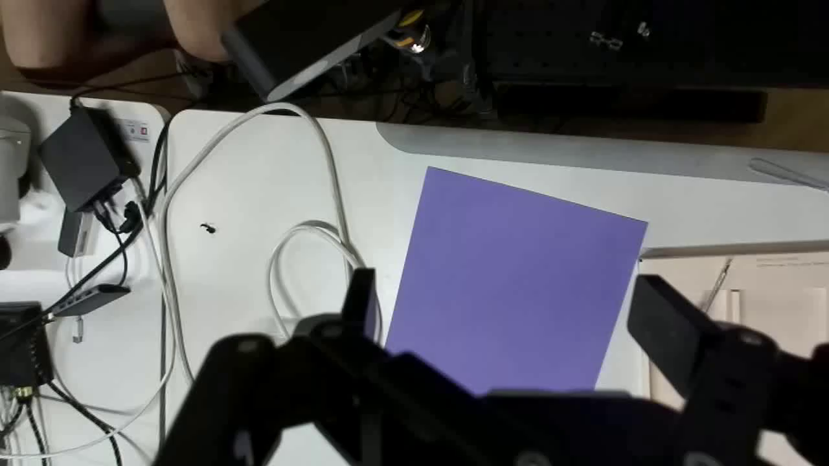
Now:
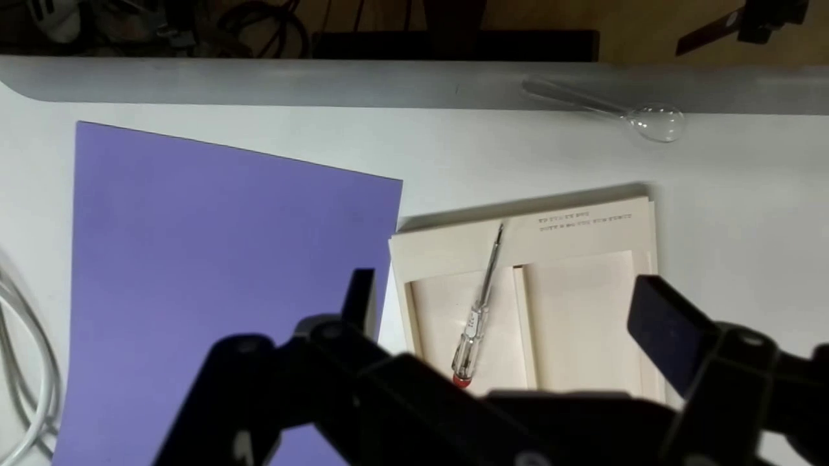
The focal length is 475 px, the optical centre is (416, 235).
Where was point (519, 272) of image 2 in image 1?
[736, 294]
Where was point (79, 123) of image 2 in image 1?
[429, 168]
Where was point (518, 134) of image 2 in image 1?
[742, 198]
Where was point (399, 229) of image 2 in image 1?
[640, 256]
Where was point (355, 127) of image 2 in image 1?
[618, 184]
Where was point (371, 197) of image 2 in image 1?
[622, 232]
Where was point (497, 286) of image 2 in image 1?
[716, 303]
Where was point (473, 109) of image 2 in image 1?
[708, 178]
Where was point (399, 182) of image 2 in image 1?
[645, 223]
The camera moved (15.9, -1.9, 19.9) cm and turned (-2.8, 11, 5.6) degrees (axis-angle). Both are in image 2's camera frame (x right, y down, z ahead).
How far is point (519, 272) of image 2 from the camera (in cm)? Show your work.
Same point in image 1: (736, 294)
Lens distortion: small
With the camera's turn undone = (736, 294) rotated by (2.8, -11, -5.6) degrees = (619, 242)
Parallax in x = 619 - 519 = 100 px
Pixels from centre = 619 - 416 = 203 px
Depth = (focal length * move right - pixels from centre * move ahead) / parallax = (475 * 15.9 - 203 * 19.9) / 100 = (7552.5 - 4039.7) / 100 = 3512.8 / 100 = 35.1 cm
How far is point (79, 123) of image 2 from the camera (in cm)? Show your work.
Same point in image 1: (429, 168)
Lens distortion: small
With the camera's turn undone = (429, 168) rotated by (2.8, -11, -5.6) degrees = (329, 146)
Parallax in x = 329 - 79 = 250 px
Pixels from centre = 329 - 416 = -87 px
Depth = (focal length * move right - pixels from centre * move ahead) / parallax = (475 * 15.9 - (-87) * 19.9) / 250 = (7552.5 - (-1731.3)) / 250 = 9283.8 / 250 = 37.1 cm
